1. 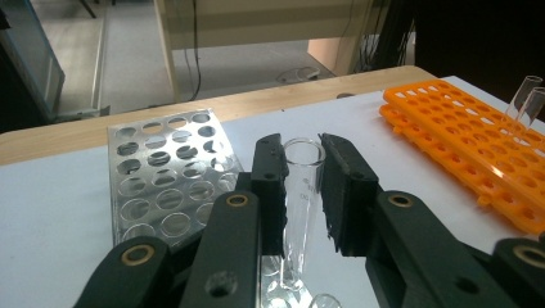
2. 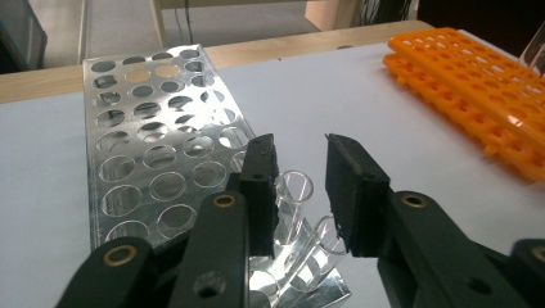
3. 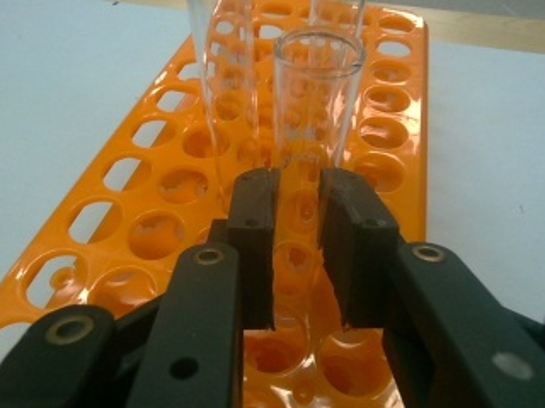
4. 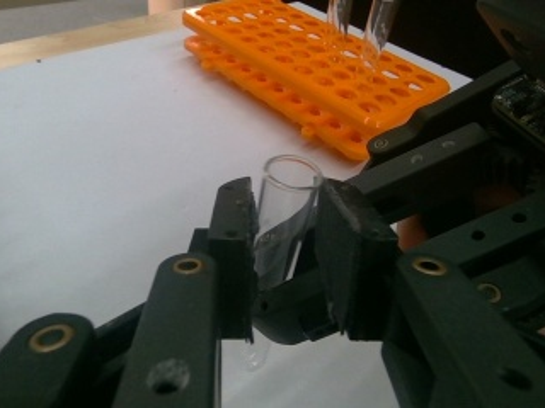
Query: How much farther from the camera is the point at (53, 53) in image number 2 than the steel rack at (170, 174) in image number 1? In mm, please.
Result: 1386 millimeters
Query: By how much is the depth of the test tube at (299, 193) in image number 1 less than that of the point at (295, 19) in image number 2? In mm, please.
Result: 2089 millimeters
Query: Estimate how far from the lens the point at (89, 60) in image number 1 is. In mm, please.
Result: about 2027 millimeters
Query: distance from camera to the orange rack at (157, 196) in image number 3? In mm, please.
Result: about 130 millimeters
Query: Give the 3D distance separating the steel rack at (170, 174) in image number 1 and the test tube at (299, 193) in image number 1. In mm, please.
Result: about 149 millimeters
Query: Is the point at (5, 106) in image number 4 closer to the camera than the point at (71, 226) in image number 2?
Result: no
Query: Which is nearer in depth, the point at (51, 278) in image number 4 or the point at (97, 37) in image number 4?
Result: the point at (51, 278) in image number 4
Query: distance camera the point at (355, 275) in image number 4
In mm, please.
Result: about 78 millimeters
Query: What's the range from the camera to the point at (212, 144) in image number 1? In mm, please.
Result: about 254 millimeters
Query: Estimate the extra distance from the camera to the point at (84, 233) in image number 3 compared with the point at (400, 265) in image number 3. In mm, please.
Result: about 105 millimeters
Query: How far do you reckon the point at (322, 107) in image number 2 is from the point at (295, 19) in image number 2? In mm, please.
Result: about 2116 millimeters
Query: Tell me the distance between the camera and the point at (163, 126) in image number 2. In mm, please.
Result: about 185 millimeters
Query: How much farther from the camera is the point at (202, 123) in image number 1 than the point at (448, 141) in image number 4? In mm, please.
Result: 152 millimeters
